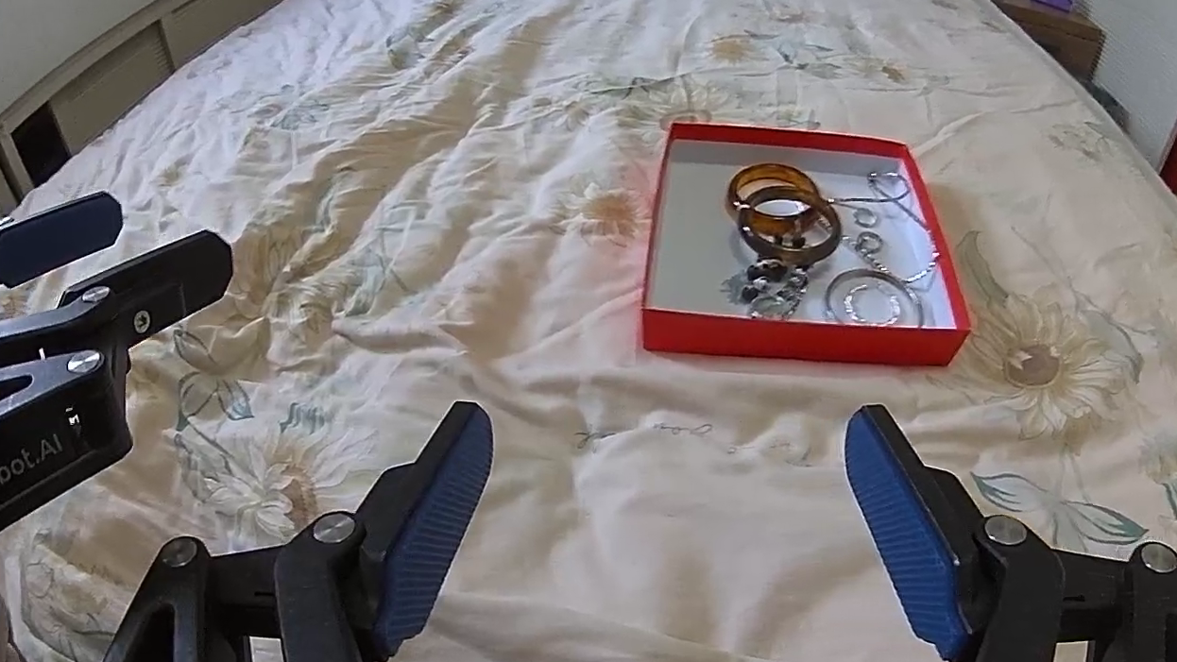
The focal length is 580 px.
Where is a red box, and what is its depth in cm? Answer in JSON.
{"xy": [667, 329], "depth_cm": 34.0}
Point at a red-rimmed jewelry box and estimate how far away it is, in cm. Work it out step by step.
Pixel: (704, 264)
Opposite edges: (650, 235), (950, 255)
Size in the image = sqrt((950 - 650)^2 + (255 - 235)^2) = 301 px
Physical size: about 21.7 cm
Depth = focal length * physical size / size in the image = 580 * 21.7 / 301 = 41.8 cm
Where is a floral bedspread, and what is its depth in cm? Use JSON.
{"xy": [667, 639], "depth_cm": 20.9}
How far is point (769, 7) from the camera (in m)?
0.841
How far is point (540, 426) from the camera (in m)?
0.314
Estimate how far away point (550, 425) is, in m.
0.316
